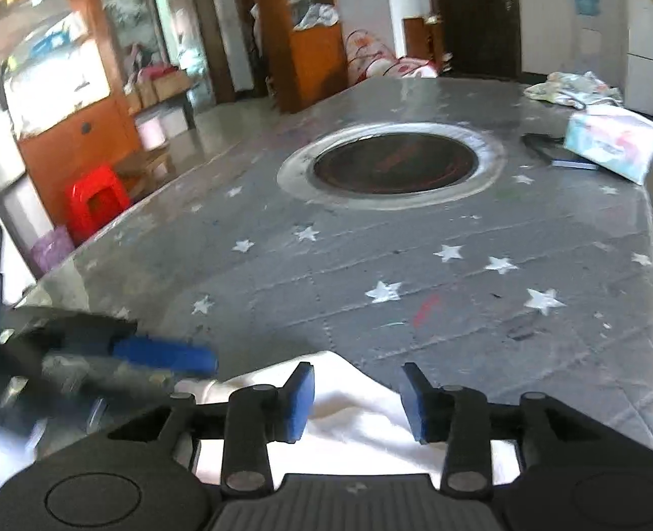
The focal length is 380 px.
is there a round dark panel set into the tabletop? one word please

yes

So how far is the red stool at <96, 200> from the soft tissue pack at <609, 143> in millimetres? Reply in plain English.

approx 2001 millimeters

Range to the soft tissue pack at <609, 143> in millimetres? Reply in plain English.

Looks like 351 millimeters.

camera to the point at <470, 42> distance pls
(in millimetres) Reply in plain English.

Roughly 3547 millimeters.

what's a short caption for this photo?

gripper over cloth on a starry table

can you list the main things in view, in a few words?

table, white cloth, tissue pack, red stool, gripper

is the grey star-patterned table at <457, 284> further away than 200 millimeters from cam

yes

